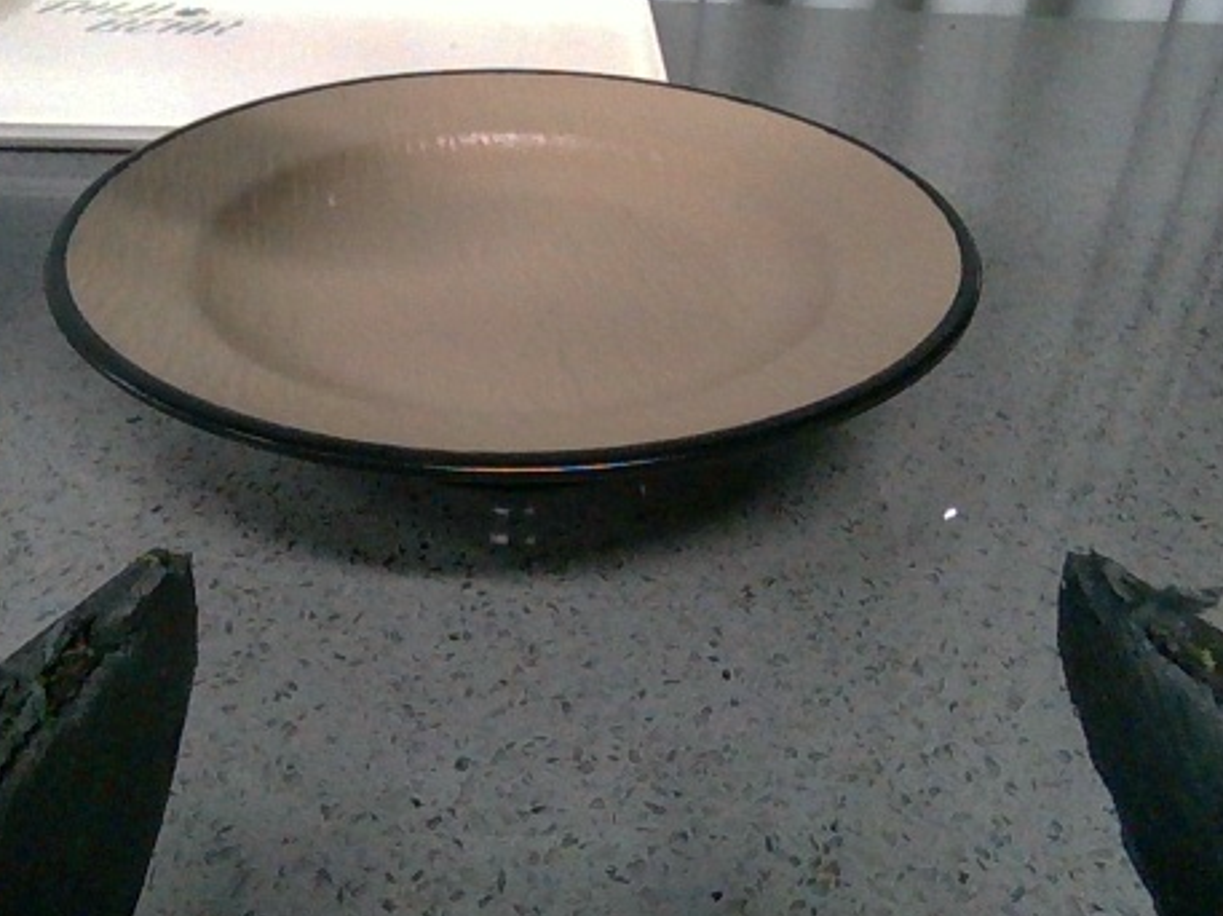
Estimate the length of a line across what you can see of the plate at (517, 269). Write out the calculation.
True size ≈ 20.8 cm
Opposite edges: (46, 278), (980, 278)
Size in the image = 980 − 46 = 934 px
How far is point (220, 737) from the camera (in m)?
0.19
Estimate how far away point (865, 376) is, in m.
0.21
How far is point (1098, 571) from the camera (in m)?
0.09
